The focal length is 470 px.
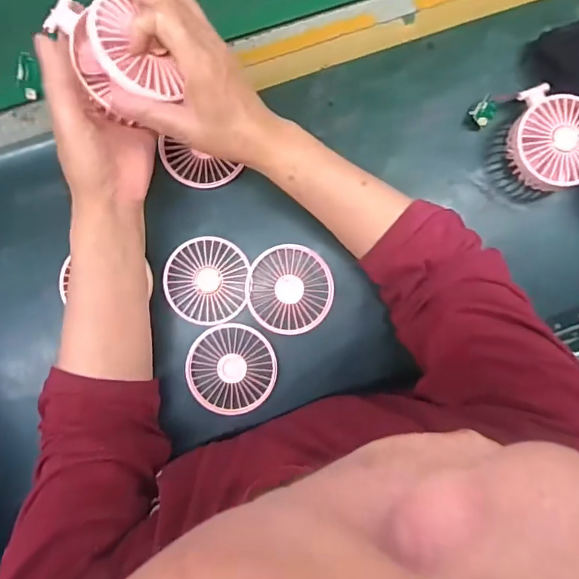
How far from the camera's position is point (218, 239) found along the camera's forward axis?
473 mm

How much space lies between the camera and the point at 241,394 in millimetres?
475

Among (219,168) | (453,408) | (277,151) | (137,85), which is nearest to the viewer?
(453,408)

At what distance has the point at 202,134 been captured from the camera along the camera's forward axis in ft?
1.156

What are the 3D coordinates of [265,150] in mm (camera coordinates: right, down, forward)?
(-19, -111, 374)

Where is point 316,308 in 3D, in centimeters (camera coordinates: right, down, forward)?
(2.8, 1.9, 48.0)

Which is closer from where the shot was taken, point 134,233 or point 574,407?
point 574,407

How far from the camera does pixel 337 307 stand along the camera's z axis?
48.5 cm

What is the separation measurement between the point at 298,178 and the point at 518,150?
0.752 ft

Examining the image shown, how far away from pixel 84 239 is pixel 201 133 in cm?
12.5

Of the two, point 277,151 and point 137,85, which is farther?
point 277,151

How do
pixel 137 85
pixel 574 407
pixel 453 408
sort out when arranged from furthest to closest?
1. pixel 137 85
2. pixel 453 408
3. pixel 574 407

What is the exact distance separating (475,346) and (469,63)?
1.104 ft

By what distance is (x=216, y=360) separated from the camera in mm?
475

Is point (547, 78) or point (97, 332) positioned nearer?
point (97, 332)

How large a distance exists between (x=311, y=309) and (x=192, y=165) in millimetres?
190

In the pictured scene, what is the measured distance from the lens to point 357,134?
1.585 ft

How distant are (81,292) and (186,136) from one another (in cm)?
15.3

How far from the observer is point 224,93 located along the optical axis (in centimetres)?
34.5

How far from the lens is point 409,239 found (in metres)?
0.401

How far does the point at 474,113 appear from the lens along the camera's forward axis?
1.580ft

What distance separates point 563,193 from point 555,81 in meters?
0.114

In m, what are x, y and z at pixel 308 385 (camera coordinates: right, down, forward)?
(0.020, 0.100, 0.485)
